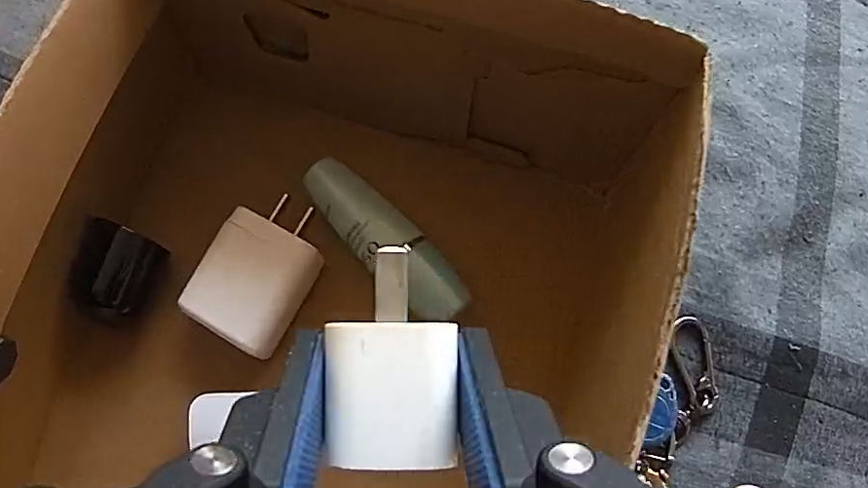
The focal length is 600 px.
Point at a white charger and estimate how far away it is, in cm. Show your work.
Position in the image: (250, 280)
Edges: (218, 336), (284, 229)
Size in the image = sqrt((284 - 218)^2 + (336 - 229)^2) = 126 px
Physical size: about 5.0 cm
Distance from the camera = focal length * physical size / size in the image = 600 * 5.0 / 126 = 23.8 cm
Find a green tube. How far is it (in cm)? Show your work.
Position in the image: (364, 223)
Edges: (315, 163), (454, 317)
Size in the image = sqrt((454 - 315)^2 + (317 - 163)^2) = 207 px
Physical size: about 8.7 cm
Distance from the camera = focal length * physical size / size in the image = 600 * 8.7 / 207 = 25.2 cm
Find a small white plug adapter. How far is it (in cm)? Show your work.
Position in the image: (392, 394)
Edges: (325, 356), (457, 356)
Size in the image = 457 - 325 = 132 px
Physical size: about 2.4 cm
Distance from the camera = focal length * physical size / size in the image = 600 * 2.4 / 132 = 10.9 cm
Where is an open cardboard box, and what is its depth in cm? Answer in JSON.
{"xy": [14, 139], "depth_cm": 17.4}
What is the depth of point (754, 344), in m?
0.237
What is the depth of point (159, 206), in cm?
27.0
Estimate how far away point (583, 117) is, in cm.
22.1
